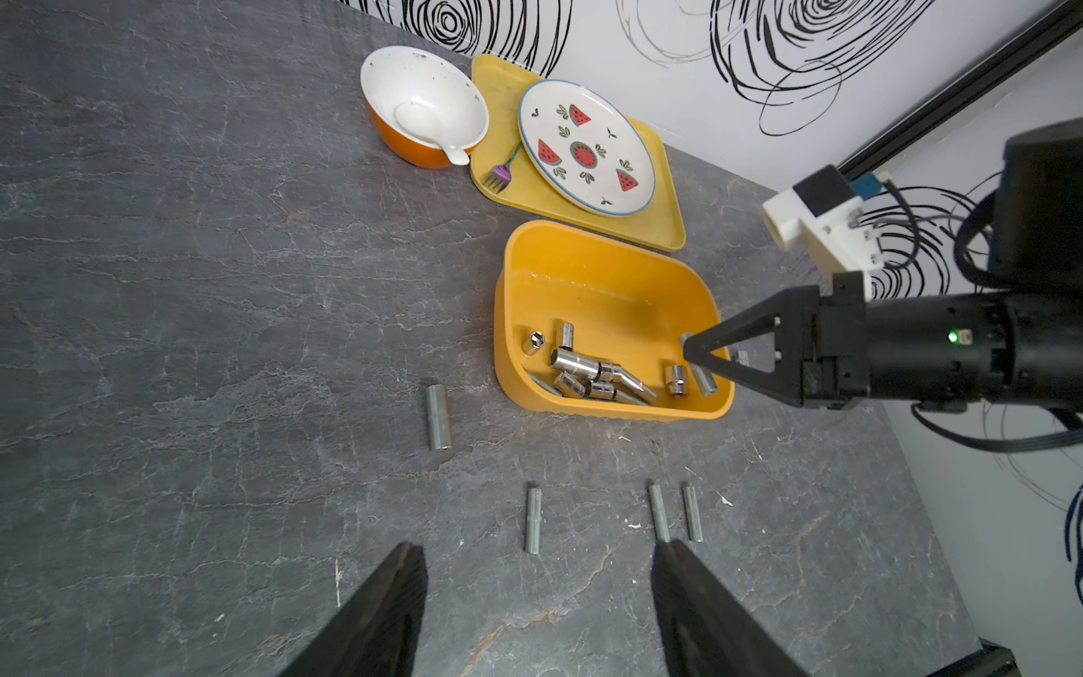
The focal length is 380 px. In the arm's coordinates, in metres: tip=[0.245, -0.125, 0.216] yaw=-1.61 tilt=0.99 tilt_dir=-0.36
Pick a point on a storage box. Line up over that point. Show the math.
Storage box: at (592, 276)
Spot straight below the gripper: (407, 546)
Error right in the image ≈ 0.156 m
Error up in the image ≈ 0.242 m
Image right, in the arm's axes = (cos(yaw), sin(yaw)) = (cos(-1.61), sin(-1.61)) = (-0.039, -0.999)
Image up, in the arm's axes = (-sin(yaw), cos(yaw)) = (0.999, -0.039)
Move = error right × image right + error up × image up = 0.156 × (-0.039, -0.999) + 0.242 × (0.999, -0.039) = (0.236, -0.165) m
New position = tip + move = (0.245, -0.125) + (0.236, -0.165) = (0.481, -0.290) m
Distance to move = √(0.236² + (-0.165)²) = 0.288 m
Lined up before the move (within 0.02 m)? 0.288 ≥ 0.02, so no
